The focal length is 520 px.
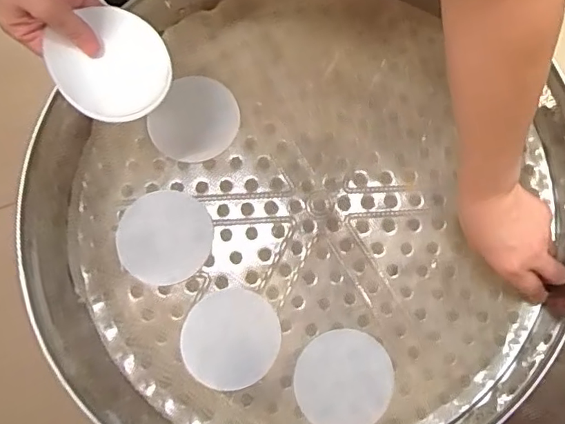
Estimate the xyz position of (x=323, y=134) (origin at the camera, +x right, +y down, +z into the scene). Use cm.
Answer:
(4.7, -8.6, 56.4)

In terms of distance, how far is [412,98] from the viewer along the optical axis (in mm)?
556

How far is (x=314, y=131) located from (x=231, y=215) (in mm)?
127

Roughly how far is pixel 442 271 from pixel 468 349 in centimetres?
8.0

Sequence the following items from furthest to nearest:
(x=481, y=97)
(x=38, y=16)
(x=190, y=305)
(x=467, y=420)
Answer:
(x=190, y=305), (x=467, y=420), (x=38, y=16), (x=481, y=97)

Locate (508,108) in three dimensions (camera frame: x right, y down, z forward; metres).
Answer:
(0.159, -0.073, 0.340)

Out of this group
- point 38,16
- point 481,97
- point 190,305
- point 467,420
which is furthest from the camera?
point 190,305

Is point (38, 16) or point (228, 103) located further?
point (228, 103)

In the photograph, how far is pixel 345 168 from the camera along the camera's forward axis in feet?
1.82

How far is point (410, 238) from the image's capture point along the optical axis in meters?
0.53

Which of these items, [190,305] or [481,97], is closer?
[481,97]

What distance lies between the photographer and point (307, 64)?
0.58m

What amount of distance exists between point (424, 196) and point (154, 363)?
0.32 metres

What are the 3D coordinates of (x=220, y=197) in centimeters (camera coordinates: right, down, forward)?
(-6.3, -1.6, 57.0)

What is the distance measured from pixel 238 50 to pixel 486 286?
1.238 feet

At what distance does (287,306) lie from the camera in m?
0.54

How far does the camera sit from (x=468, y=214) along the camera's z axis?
454 mm

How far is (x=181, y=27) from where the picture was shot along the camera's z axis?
59.0 centimetres

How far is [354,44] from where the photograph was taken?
1.901 ft

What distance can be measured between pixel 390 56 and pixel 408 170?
13.6 centimetres

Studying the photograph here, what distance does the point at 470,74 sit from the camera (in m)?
0.34

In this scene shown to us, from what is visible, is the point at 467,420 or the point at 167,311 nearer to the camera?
the point at 467,420

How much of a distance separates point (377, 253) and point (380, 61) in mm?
219
